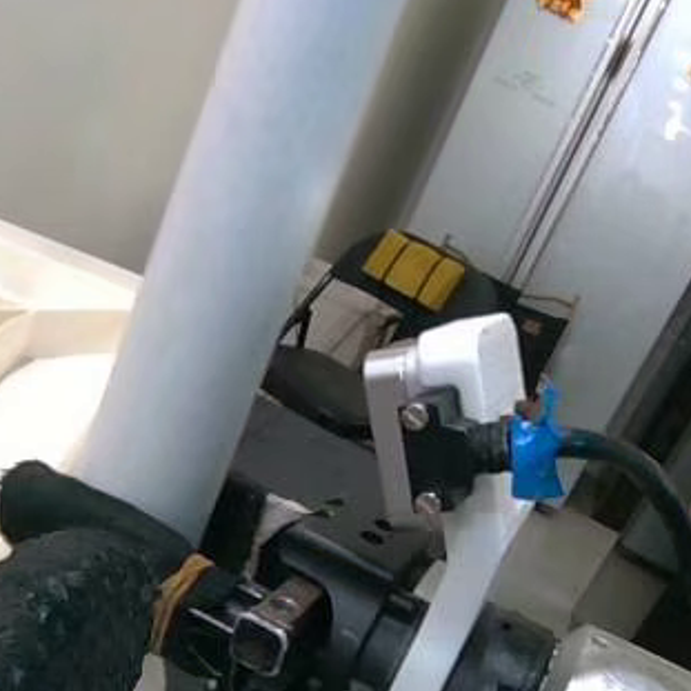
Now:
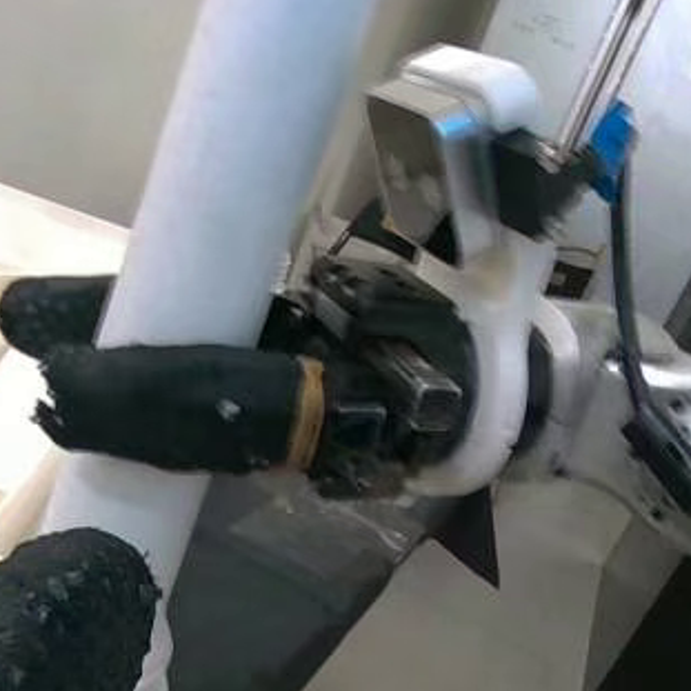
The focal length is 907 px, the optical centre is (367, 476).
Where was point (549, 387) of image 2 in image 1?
moved
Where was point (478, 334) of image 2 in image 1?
moved
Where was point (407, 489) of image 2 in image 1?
moved
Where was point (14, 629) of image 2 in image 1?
on the gripper
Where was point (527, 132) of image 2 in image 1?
moved
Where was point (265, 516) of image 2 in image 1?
hidden
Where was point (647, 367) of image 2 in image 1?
moved
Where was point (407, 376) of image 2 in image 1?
moved
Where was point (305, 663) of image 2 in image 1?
out of view
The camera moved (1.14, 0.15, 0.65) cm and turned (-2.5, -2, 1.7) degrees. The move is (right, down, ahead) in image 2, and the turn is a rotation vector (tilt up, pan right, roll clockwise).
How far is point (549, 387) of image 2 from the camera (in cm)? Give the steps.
In image 1: it moved, so can't triangulate
Depth by eye ≈ 26.8 cm
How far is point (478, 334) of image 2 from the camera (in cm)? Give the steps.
In image 1: it moved, so can't triangulate
Depth by eye ≈ 24.9 cm
